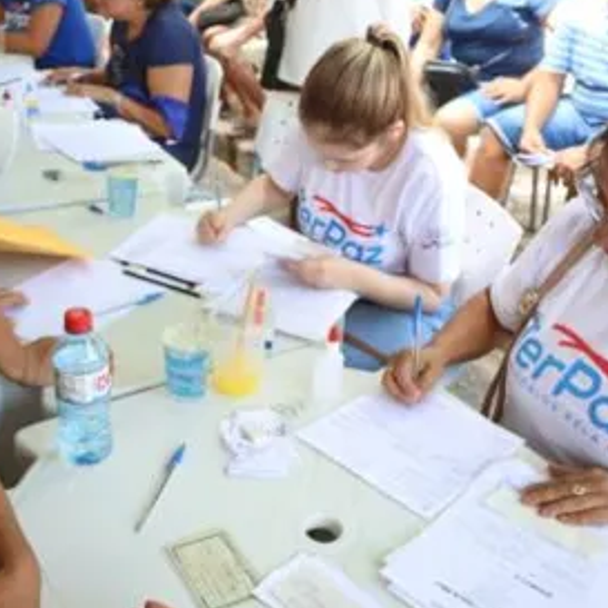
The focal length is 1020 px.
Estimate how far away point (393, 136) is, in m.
1.756
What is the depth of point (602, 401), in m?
1.281
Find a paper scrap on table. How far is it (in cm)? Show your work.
Location: (413, 446)
Endpoints: (299, 433), (513, 453)
Apparent size = √((513 - 299)² + (453 - 433)²) = 215 px
True size ≈ 26.8 cm
Distance from the camera = focal length × true size / apparent size = 1020 × 26.8 / 215 = 127.1 cm
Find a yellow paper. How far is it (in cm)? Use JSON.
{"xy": [12, 234], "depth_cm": 165.8}
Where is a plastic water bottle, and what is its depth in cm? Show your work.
Location: (81, 393)
Endpoints: (79, 310), (85, 464)
Apparent size = √((85 - 79)² + (464 - 310)²) = 154 px
True size ≈ 18.3 cm
Distance from the camera = focal length × true size / apparent size = 1020 × 18.3 / 154 = 121.2 cm
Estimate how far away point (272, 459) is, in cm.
123.0
